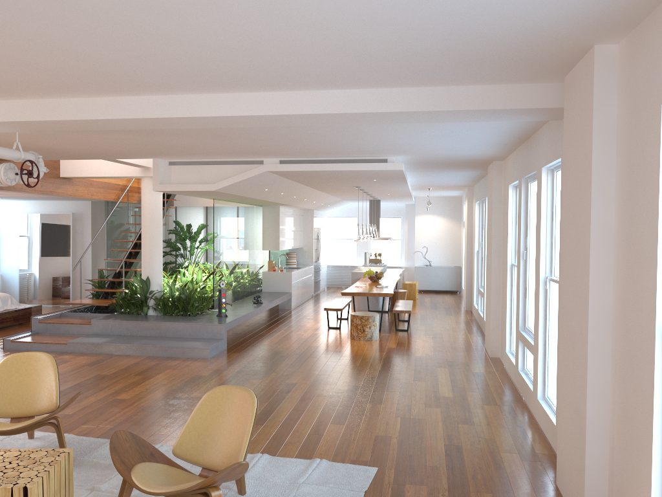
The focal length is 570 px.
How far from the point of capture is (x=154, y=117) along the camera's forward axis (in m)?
4.52

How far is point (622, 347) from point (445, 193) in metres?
11.9

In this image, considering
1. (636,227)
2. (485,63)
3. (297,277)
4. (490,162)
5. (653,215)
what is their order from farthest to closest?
(297,277) > (490,162) > (485,63) > (636,227) > (653,215)

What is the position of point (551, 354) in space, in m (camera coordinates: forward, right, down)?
(5.09, 1.96, 0.94)

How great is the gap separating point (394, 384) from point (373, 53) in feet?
13.7

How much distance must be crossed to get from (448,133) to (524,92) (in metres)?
1.58

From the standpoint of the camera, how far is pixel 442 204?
1647cm

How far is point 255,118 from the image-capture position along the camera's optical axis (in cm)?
453

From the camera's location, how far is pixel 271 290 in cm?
1266

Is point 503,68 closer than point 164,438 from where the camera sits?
Yes

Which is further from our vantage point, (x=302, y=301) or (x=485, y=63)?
(x=302, y=301)

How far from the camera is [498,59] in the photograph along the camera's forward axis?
3.49 meters

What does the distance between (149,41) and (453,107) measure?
7.00ft

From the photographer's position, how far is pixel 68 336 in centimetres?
853

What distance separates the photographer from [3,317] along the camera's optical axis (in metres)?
9.91

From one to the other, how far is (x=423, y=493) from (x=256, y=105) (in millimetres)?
3030

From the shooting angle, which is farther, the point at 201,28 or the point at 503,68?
the point at 503,68

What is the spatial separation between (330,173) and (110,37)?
4.85 metres

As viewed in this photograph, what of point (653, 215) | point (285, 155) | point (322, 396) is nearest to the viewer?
point (653, 215)

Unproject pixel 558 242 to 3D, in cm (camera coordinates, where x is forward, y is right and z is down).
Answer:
(507, 201, -5)

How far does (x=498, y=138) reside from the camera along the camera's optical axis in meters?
5.94

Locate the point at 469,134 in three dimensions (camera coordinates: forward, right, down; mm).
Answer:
(5669, 1371, -1128)

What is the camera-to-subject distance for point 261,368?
7.22 m
